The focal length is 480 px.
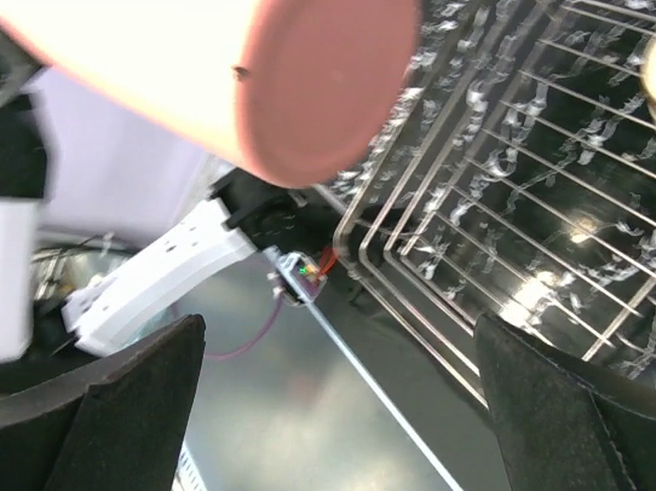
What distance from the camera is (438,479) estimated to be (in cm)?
44.7

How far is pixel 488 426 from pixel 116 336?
377 mm

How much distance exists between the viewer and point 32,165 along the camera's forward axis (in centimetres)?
33.2

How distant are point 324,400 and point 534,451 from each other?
0.481 m

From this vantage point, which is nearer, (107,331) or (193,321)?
(193,321)

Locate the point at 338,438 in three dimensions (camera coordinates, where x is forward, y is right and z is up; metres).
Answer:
(0.536, 0.012, -0.222)

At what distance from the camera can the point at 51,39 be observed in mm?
141

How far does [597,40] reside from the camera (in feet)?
1.345

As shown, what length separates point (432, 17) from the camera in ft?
1.753

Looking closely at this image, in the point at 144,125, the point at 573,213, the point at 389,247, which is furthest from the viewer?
the point at 144,125

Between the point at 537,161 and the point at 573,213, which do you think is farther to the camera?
the point at 537,161

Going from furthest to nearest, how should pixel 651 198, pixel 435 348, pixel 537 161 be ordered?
1. pixel 435 348
2. pixel 537 161
3. pixel 651 198

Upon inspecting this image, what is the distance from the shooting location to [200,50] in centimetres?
10.1

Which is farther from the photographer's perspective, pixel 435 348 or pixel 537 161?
pixel 435 348

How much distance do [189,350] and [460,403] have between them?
372 millimetres

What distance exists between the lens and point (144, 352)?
4.27 inches

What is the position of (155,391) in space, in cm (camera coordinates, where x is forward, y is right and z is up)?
(11.1, -4.0, -3.4)

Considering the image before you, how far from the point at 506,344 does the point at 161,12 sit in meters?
0.113

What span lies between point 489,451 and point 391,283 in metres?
0.193

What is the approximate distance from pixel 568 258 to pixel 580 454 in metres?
0.358

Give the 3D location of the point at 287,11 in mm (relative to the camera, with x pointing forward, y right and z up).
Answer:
(94, -8, 46)

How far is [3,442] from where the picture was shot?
6.2cm

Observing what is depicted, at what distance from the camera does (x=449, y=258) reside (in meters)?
0.477
